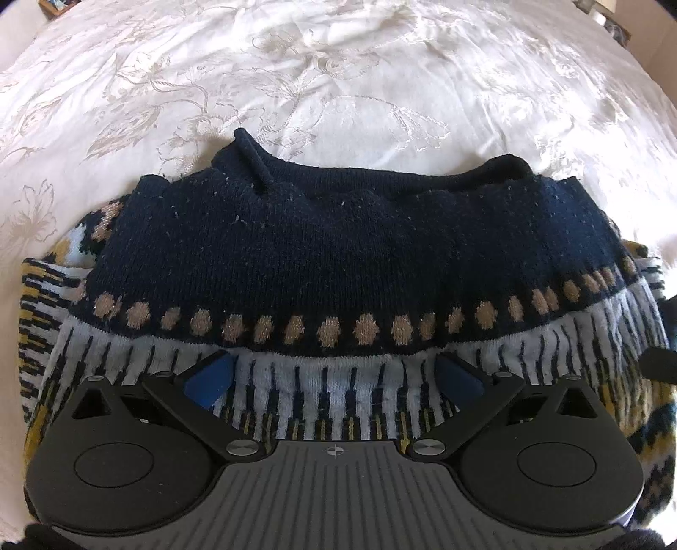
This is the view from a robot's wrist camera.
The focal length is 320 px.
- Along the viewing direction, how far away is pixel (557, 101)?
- 8.7in or so.
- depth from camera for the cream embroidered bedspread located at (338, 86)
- I'd say 7.4in.
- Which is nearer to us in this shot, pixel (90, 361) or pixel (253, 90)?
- Pixel (90, 361), I think.
